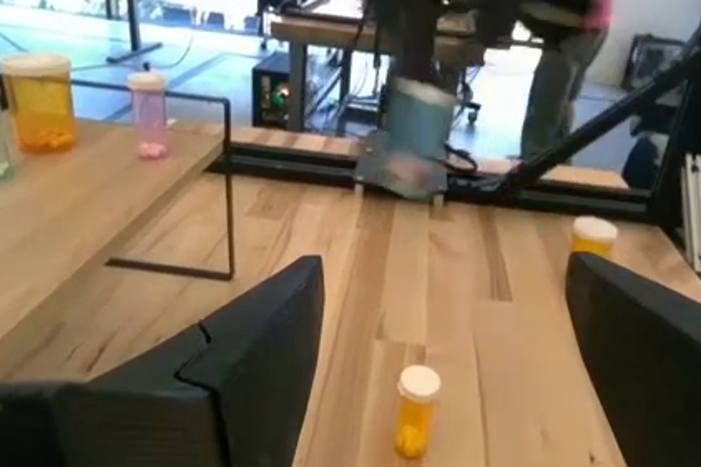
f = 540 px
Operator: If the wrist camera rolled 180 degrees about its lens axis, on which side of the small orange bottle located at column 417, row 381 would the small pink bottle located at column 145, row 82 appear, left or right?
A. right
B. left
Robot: A. right
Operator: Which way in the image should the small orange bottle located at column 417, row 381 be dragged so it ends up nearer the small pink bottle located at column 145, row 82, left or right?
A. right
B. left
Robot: B. left
